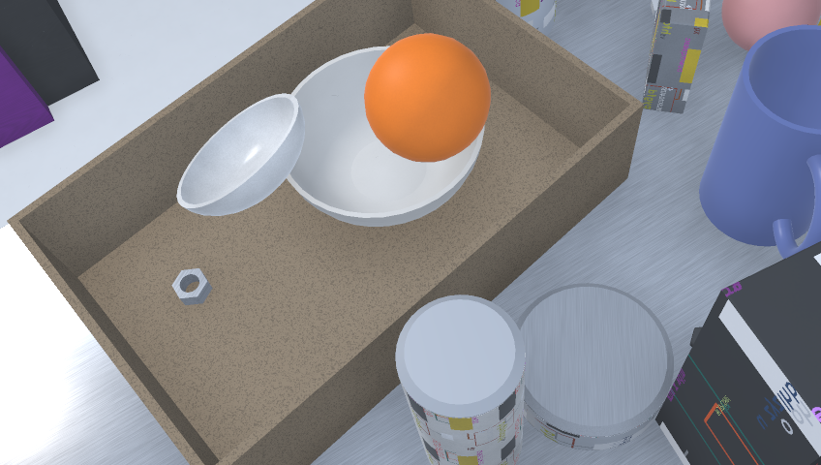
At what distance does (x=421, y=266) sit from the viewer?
50.1cm

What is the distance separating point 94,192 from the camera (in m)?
0.488

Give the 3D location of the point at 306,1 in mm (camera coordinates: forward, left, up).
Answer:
(1947, 245, 544)

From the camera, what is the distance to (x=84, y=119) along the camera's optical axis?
6.043 ft

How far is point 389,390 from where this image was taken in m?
0.465

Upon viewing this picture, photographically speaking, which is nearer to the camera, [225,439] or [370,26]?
[225,439]

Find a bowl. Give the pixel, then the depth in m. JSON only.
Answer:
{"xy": [244, 157], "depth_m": 0.501}

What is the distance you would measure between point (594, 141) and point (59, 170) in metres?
1.587

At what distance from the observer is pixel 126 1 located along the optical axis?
2.013 metres

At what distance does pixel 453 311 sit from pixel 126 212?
10.49 inches

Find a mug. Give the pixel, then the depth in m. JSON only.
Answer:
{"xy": [771, 149], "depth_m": 0.414}

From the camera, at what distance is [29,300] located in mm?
523

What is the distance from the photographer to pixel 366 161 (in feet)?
1.768

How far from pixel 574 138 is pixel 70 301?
1.029 ft

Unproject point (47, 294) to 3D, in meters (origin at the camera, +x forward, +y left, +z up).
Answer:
(0.524, 0.230, -0.040)

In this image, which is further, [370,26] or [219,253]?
[370,26]

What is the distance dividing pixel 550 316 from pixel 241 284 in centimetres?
19.1

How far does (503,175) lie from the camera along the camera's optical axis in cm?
52.7

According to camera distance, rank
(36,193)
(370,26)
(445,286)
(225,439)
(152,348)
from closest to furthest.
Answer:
(445,286) < (225,439) < (152,348) < (370,26) < (36,193)
